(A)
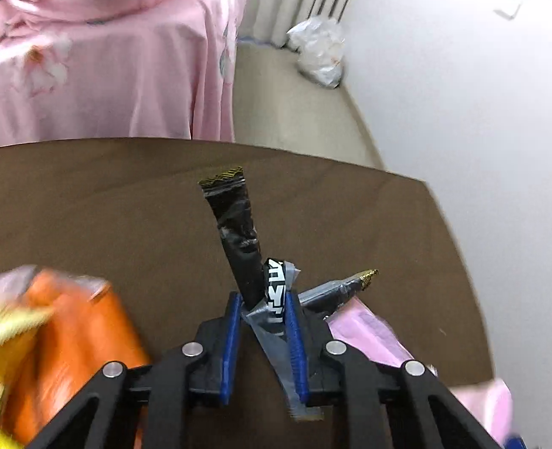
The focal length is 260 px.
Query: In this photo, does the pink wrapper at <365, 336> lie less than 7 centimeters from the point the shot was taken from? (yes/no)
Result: No.
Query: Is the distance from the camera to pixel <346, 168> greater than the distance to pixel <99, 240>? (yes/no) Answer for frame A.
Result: Yes.
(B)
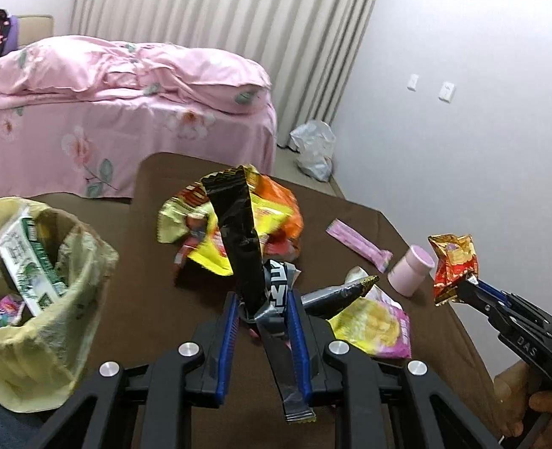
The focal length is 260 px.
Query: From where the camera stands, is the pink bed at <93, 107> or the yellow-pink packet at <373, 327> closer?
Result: The yellow-pink packet is the nearer one.
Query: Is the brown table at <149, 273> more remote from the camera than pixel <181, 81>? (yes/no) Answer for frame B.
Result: No.
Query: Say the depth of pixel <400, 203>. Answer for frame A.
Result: Roughly 26.3 centimeters from the viewpoint.
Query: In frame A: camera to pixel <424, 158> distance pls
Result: Around 82.3 centimeters.
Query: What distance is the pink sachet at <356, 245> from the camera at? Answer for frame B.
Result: I'd say 40.9 centimeters.
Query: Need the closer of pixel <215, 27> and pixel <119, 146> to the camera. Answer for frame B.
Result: Pixel <119, 146> is closer.
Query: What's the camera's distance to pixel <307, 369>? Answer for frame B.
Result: Depth: 7.0 centimeters.
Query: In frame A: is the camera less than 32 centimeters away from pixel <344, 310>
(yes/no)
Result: Yes.
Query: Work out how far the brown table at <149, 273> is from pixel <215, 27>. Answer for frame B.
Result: It comes to 229.9 centimeters.
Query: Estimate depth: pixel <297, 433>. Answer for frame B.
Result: Depth: 15.1 centimeters.
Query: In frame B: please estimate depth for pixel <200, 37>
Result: That's 174.0 centimeters.
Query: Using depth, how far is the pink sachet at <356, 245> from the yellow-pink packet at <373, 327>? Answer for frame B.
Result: It's about 19.2 centimeters.
